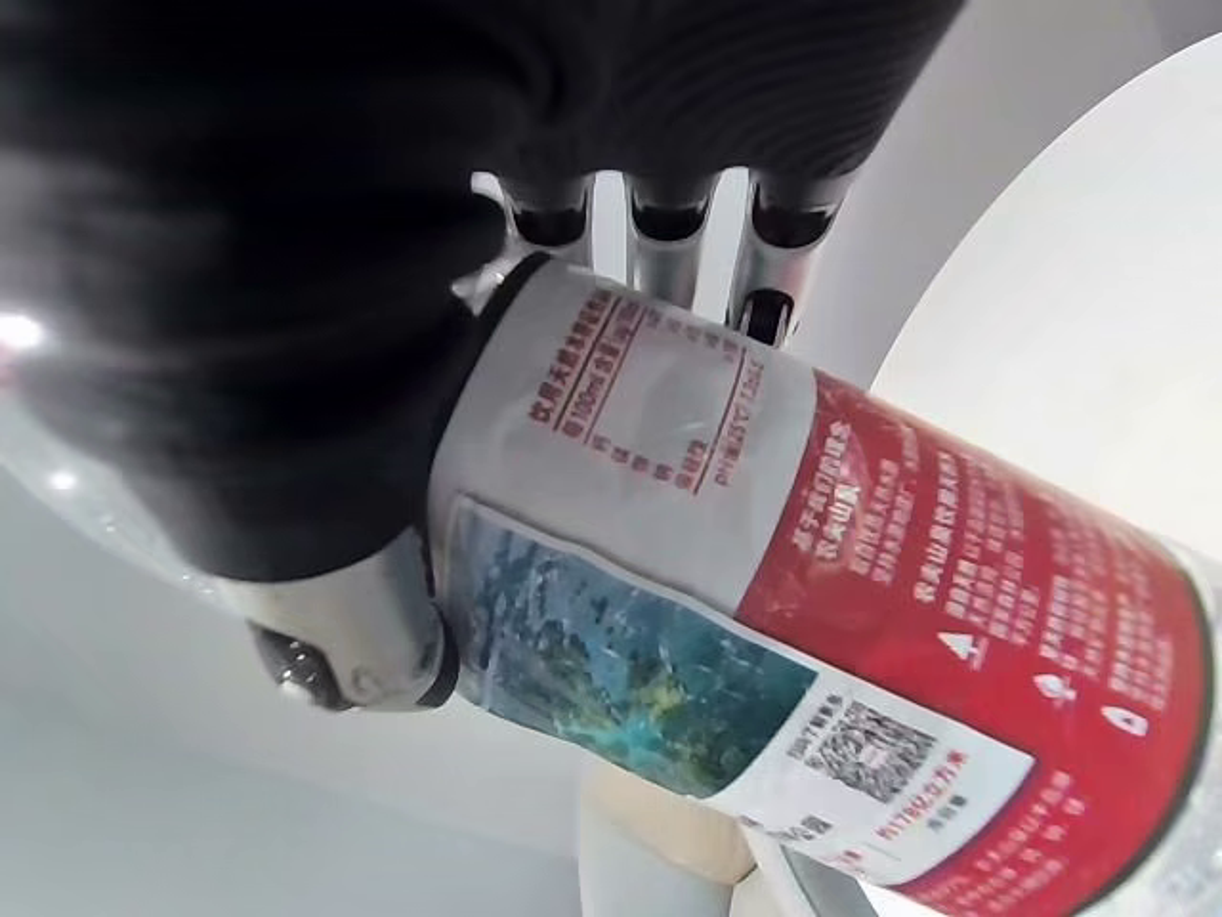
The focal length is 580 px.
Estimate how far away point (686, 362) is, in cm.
8.5
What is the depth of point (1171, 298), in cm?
26.1
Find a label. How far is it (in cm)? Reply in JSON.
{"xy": [802, 572], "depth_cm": 7.7}
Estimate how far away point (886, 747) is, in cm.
7.7
